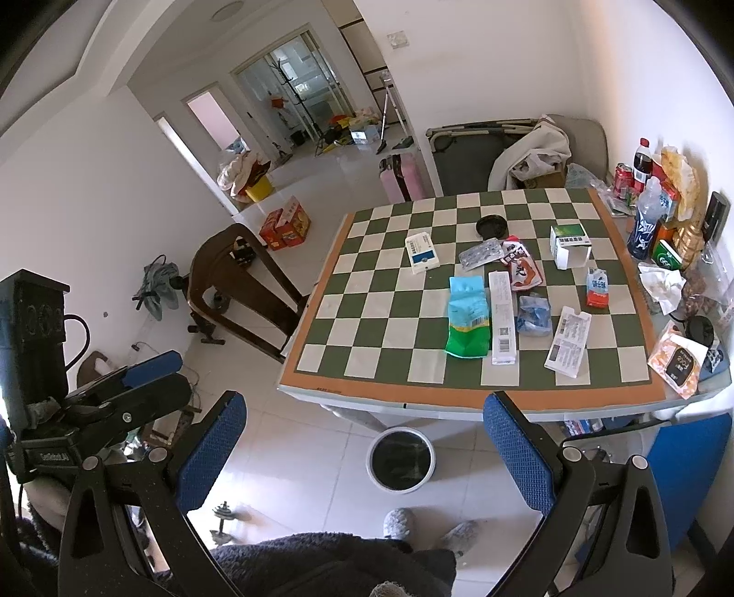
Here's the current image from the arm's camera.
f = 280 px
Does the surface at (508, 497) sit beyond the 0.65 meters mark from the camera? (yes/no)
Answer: Yes.
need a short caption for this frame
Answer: A gripper's view of a checkered table with assorted packages in a white-walled room.
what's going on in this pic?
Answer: A gripper with blue pads is held in front of a checkered table with packets and boxes on it, with a wooden chair beside it and more rooms in the background.
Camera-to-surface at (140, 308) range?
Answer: Roughly 1.8 meters.
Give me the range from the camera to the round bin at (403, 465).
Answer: Roughly 1.0 meters.
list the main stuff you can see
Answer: A checkered table, packets and boxes, bottles, a wooden chair, a round bin, a pink suitcase, a tripod and red boxes on the floor.
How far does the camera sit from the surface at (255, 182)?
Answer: Roughly 3.4 meters.
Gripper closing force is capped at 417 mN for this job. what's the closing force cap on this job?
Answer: The closing force is capped at 417 mN.
